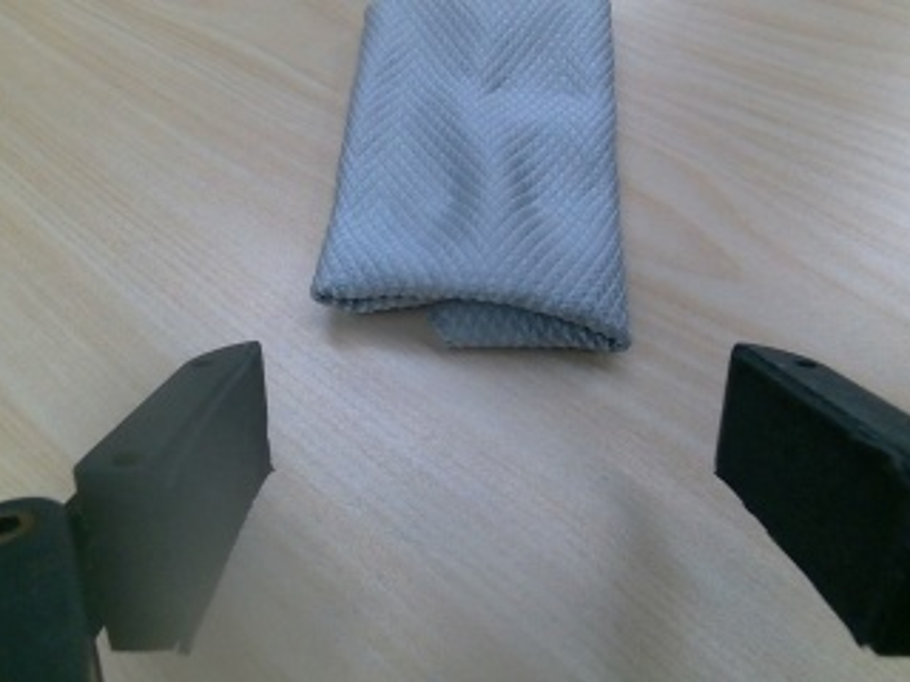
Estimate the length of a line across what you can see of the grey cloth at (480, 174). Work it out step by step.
Actual size: about 7.2 cm
Edge pixels: (339, 174), (615, 174)
Size in the image = 615 - 339 = 276 px
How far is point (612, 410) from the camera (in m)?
0.136
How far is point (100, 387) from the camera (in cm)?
13.9
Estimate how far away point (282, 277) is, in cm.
15.5
